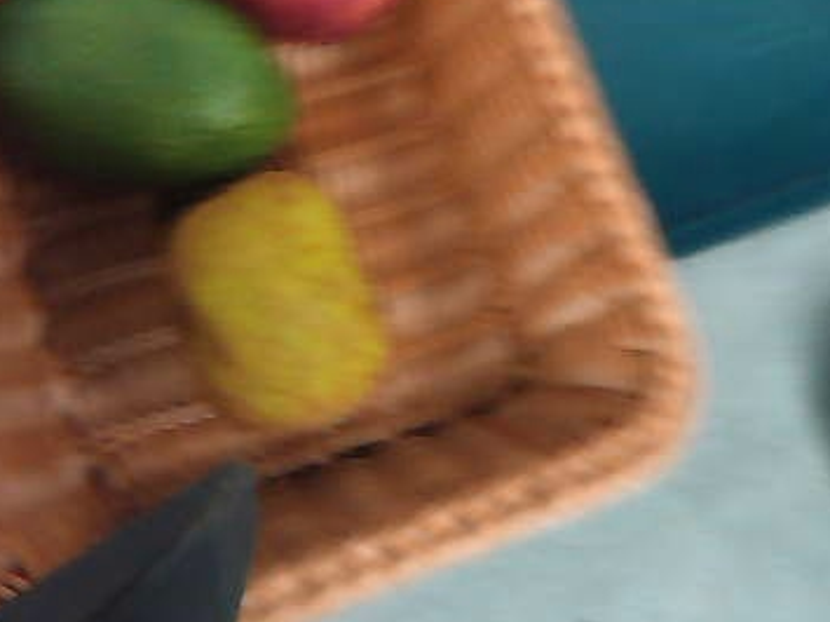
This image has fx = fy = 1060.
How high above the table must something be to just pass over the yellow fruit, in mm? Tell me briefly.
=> Its top is 59 millimetres up.
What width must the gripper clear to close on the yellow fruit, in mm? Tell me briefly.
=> Close to 47 millimetres.
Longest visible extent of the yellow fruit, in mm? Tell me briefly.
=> Around 70 millimetres long.
